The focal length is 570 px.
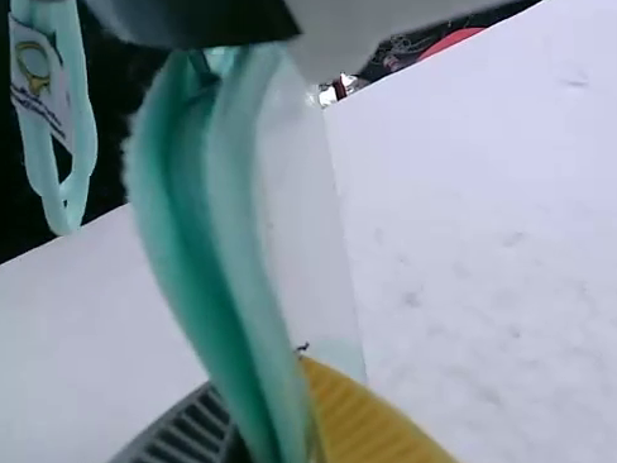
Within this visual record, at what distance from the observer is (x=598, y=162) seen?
400 mm

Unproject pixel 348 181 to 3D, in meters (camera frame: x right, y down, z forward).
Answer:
(0.030, -0.038, 0.437)

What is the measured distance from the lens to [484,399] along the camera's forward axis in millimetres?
276

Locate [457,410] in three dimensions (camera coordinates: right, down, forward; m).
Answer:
(0.072, 0.087, 0.274)

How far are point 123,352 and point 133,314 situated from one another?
0.100ft

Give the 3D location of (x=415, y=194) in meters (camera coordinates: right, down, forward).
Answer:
(0.077, -0.027, 0.411)

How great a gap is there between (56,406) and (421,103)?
1.219ft

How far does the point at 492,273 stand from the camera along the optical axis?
1.111ft

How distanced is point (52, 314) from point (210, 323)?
316 millimetres

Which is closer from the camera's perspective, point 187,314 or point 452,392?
point 187,314

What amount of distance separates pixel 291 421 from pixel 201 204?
45 millimetres

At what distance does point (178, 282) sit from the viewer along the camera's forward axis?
0.103 meters

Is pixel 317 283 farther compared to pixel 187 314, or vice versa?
pixel 317 283

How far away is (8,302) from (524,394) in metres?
0.335

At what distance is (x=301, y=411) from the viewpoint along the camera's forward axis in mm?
111

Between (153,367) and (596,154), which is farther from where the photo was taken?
(596,154)

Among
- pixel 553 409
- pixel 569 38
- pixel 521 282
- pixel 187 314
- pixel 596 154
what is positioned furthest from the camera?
pixel 569 38

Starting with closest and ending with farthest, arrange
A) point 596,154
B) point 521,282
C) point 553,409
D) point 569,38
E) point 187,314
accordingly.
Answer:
point 187,314
point 553,409
point 521,282
point 596,154
point 569,38

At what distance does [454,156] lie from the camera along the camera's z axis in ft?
1.435

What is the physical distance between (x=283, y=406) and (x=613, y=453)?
0.666ft

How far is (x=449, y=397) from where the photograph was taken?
28.0 cm

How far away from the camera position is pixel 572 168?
40.0cm

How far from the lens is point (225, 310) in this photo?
0.103 metres
